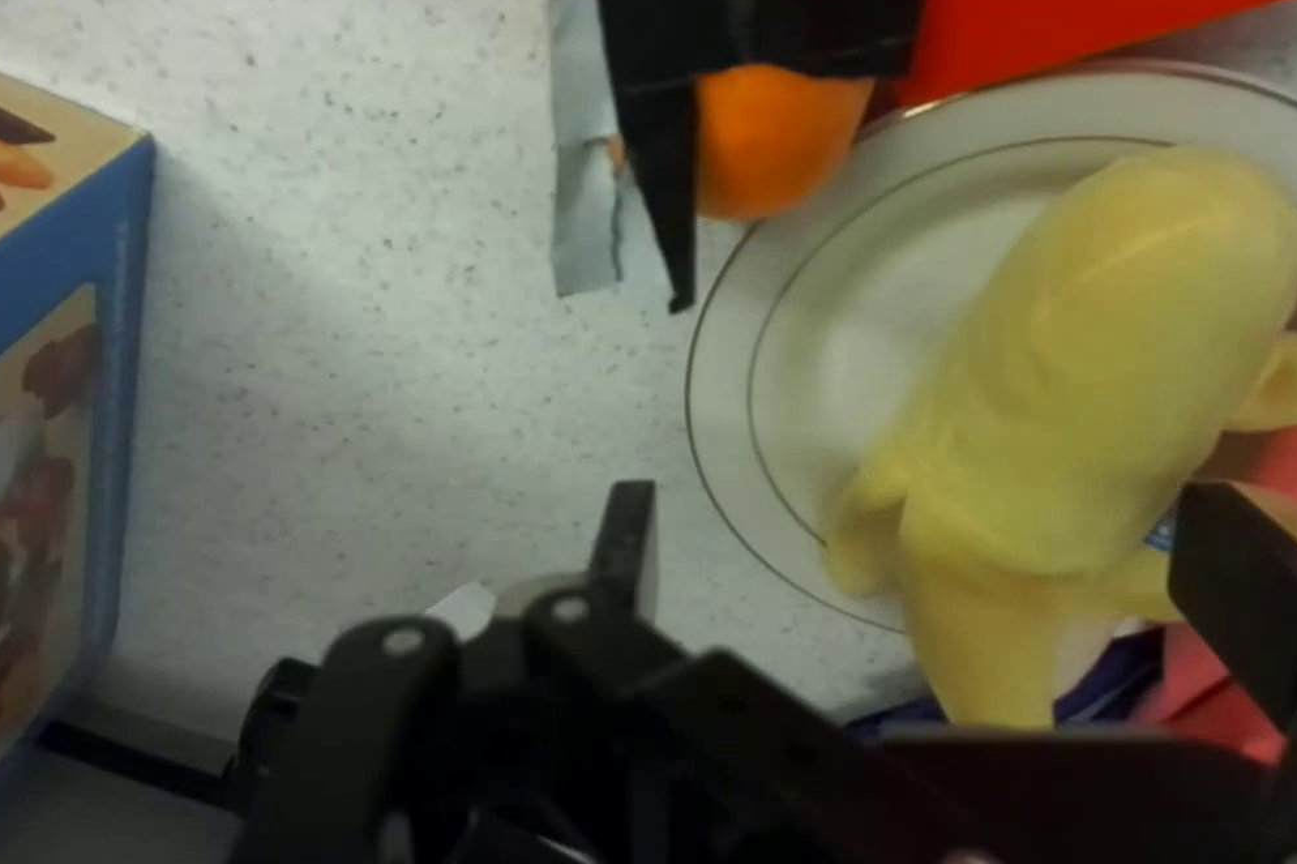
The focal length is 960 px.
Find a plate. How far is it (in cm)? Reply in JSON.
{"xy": [848, 281], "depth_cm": 20.3}
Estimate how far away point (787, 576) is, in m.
0.249
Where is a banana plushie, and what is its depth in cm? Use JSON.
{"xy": [1126, 353], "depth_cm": 15.3}
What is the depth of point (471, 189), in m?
0.207
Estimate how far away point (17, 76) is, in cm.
20.0
